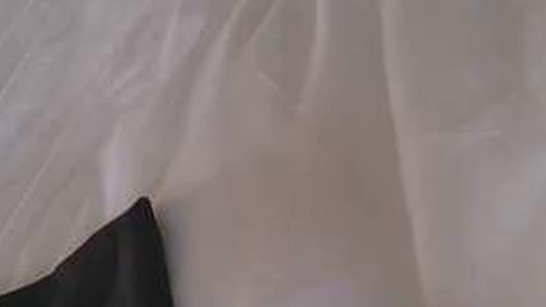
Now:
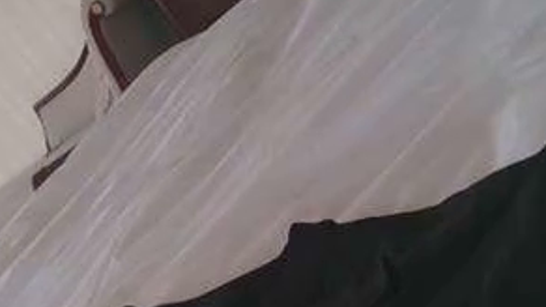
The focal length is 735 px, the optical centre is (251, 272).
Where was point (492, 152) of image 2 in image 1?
[102, 198]
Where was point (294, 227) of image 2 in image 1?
out of view
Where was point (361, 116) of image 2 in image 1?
out of view
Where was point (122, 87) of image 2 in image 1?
out of view
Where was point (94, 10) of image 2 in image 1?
out of view
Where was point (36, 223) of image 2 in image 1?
out of view
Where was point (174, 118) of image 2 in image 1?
out of view
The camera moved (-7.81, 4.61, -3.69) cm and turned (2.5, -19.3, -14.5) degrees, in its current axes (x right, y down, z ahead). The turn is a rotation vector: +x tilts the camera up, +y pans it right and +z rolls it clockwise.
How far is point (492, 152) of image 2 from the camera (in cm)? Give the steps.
In image 1: (102, 198)
Lens distortion: small
Corrected for the turn = (102, 198) rotated by (-2.5, 19.3, 14.5) degrees = (369, 227)
Shift in x = 369 - 492 = -123 px
Pixels from centre = 369 - 251 = 118 px
Depth = (focal length × move right - pixels from centre × move ahead) / shift = (735 × (-7.81) - 118 × (-3.69)) / (-123) = (-5740.35 - (-435.42)) / (-123) = -5304.93 / (-123) = 43.1 cm
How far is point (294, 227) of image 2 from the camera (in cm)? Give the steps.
In image 1: out of view, so can't triangulate
Depth by eye ≈ 46.8 cm
